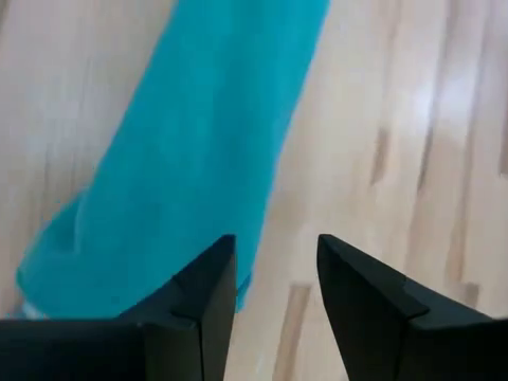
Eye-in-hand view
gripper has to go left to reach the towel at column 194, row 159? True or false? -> true
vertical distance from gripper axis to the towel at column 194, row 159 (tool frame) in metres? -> 0.013 m up
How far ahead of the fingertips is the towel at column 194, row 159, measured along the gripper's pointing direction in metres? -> about 0.070 m
